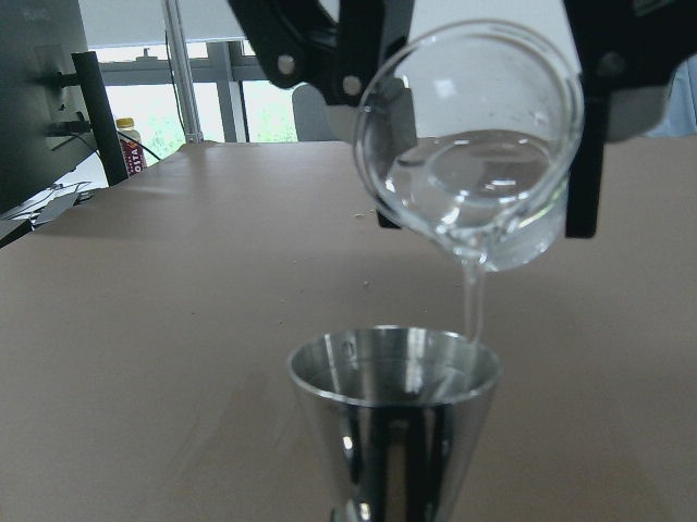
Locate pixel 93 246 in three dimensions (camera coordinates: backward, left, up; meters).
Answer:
(-0.691, 0.350, 0.024)

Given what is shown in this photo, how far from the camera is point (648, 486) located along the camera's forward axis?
30.5 centimetres

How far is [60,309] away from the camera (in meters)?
0.54

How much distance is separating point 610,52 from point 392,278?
460mm

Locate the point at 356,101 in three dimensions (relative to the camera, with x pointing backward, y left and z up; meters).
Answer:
(-0.131, -0.002, 0.042)

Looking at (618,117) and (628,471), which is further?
(628,471)

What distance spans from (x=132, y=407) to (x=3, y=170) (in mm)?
543

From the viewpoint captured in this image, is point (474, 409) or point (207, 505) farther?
point (207, 505)

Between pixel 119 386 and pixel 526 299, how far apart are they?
38.5 centimetres

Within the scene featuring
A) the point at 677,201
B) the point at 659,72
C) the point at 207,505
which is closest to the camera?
the point at 659,72

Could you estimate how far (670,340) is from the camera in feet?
1.43

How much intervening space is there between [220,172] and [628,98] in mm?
960

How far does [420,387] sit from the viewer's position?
0.437 ft

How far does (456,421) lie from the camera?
0.11 metres

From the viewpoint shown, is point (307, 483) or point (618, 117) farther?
point (307, 483)

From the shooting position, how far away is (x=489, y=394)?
4.41 inches

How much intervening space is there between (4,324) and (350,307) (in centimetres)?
35.2

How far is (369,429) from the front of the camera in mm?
105

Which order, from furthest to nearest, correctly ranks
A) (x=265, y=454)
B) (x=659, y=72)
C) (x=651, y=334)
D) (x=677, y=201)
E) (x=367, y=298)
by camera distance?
(x=677, y=201) > (x=367, y=298) > (x=651, y=334) > (x=265, y=454) > (x=659, y=72)

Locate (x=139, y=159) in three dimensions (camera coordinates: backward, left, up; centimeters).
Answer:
(-119.6, 49.4, 24.7)

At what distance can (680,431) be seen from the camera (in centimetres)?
34.3

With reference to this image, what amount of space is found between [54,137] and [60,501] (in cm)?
76.7

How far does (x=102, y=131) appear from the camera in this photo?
0.94 m
